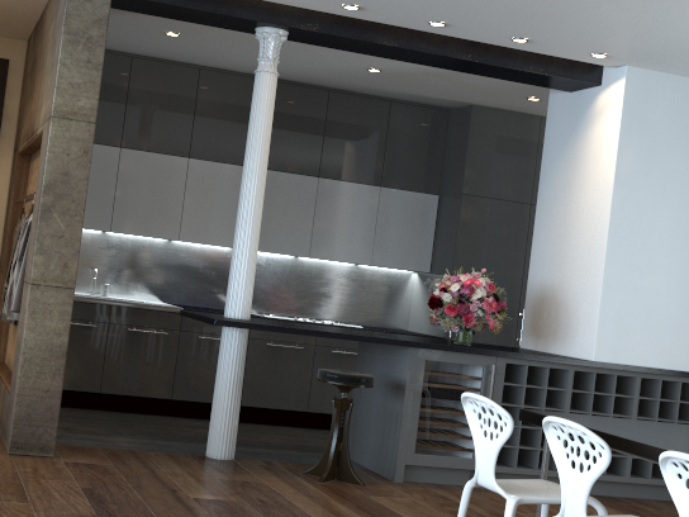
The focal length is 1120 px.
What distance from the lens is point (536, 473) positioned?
7.85 m

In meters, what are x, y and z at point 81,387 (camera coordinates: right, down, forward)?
(-2.12, 1.04, 8.90)

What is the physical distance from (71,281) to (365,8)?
8.26 ft

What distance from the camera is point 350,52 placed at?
8.50m

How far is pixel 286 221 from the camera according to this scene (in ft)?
32.6

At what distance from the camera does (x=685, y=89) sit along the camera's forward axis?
8178 millimetres

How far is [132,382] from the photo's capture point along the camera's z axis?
29.7ft

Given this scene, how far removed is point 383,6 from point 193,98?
2996 mm

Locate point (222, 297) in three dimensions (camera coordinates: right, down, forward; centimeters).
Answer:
(-111, 35, 1012)

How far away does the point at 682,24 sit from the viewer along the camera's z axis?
6801 millimetres

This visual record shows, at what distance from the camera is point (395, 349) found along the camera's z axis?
7714 millimetres

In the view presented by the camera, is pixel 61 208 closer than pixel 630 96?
Yes

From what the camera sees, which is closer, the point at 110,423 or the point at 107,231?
the point at 110,423

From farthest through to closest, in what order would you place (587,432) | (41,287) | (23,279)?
(23,279) > (41,287) > (587,432)

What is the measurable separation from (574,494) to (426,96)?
614 cm

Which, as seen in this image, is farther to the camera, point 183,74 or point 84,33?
point 183,74

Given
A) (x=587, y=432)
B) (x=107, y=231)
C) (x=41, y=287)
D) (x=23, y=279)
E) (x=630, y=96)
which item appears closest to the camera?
(x=587, y=432)

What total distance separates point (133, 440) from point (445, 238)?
3.78 meters

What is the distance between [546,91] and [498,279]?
1.84m

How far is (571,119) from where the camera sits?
28.1ft

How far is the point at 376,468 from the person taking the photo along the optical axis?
7764 mm

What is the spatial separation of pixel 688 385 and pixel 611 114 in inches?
80.8

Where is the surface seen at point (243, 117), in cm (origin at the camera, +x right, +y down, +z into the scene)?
(-88, -124, 978)
